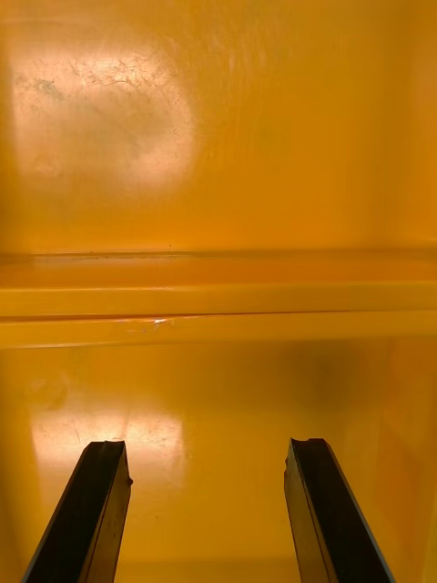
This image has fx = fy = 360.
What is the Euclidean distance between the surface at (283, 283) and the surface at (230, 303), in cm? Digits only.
2.8
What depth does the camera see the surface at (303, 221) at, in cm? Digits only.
23.1
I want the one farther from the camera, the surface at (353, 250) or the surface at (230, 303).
surface at (353, 250)
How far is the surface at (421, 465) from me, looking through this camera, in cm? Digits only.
22.5
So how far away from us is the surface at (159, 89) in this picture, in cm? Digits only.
21.0
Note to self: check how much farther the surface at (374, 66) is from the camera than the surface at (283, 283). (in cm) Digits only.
3.1
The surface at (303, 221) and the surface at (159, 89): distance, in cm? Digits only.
11.9
